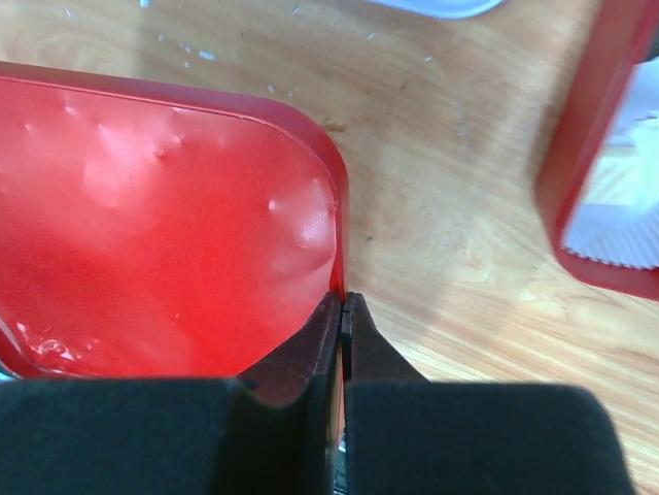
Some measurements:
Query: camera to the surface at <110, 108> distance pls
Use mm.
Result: 126 mm
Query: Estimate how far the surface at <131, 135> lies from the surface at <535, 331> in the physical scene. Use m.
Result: 0.237 m
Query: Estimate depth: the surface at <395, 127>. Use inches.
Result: 9.0 in
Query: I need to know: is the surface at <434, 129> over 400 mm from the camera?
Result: No
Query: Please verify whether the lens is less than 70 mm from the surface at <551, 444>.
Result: Yes
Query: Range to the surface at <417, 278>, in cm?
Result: 26.5 cm
